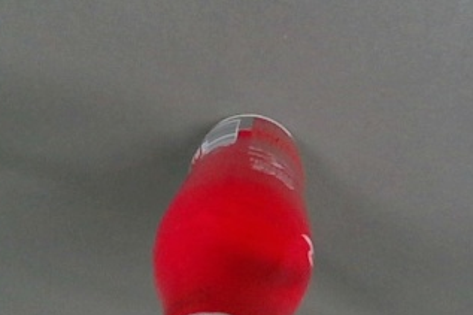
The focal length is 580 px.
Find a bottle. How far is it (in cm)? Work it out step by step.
Position in the image: (232, 247)
Endpoints: (156, 279), (292, 312)
Size in pixels = √((292 − 156)² + (312 − 279)²) = 140 px
Physical size ≈ 4.2 cm
Depth = focal length × physical size / size in pixels = 580 × 4.2 / 140 = 17.4 cm
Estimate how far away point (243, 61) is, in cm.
28.2
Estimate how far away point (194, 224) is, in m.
0.178
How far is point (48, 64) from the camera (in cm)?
28.4
